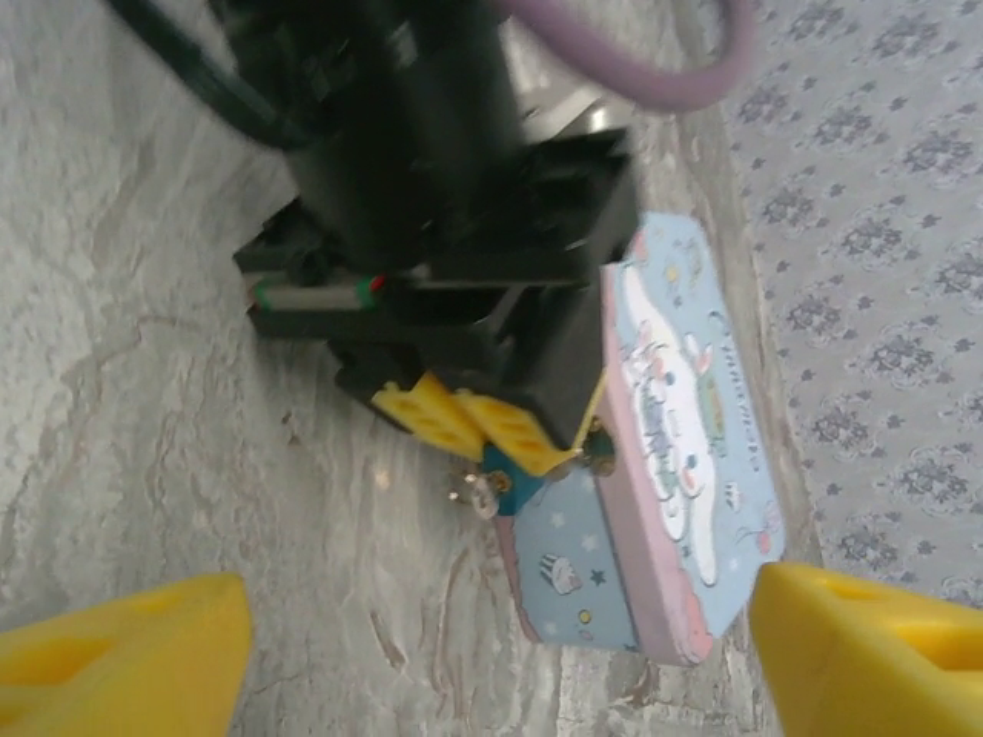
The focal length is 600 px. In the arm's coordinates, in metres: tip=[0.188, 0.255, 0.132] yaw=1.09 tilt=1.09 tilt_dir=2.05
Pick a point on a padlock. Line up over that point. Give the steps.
Padlock: pixel (515, 485)
Going straight down, the gripper lands at: (199, 595)
Offset right in the picture ≈ 0.072 m
Offset up in the picture ≈ 0.032 m
Picture right, in the arm's axes = (cos(yaw), sin(yaw)) = (cos(1.09), sin(1.09)) = (0.462, 0.887)
Picture up, in the arm's axes = (-sin(yaw), cos(yaw)) = (-0.887, 0.462)
Move = offset right × picture right + offset up × picture up = 0.072 × (0.462, 0.887) + 0.032 × (-0.887, 0.462) = (0.005, 0.079) m
Goal = tip + move = (0.188, 0.255) + (0.005, 0.079) = (0.193, 0.334) m
Length of the move = √(0.005² + 0.079²) = 0.079 m
Lined up to begin with (within 0.02 m)? 0.079 ≥ 0.02, so no
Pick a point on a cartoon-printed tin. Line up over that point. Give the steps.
Cartoon-printed tin: pixel (676, 416)
Going straight down, the gripper lands at: (199, 595)
Offset right in the picture ≈ 0.143 m
Offset up in the picture ≈ 0.066 m
Picture right, in the arm's axes = (cos(yaw), sin(yaw)) = (cos(1.09), sin(1.09)) = (0.462, 0.887)
Picture up, in the arm's axes = (-sin(yaw), cos(yaw)) = (-0.887, 0.462)
Move = offset right × picture right + offset up × picture up = 0.143 × (0.462, 0.887) + 0.066 × (-0.887, 0.462) = (0.008, 0.157) m
Goal = tip + move = (0.188, 0.255) + (0.008, 0.157) = (0.196, 0.412) m
Length of the move = √(0.008² + 0.157²) = 0.157 m
Lined up to begin with (within 0.02 m)? 0.157 ≥ 0.02, so no
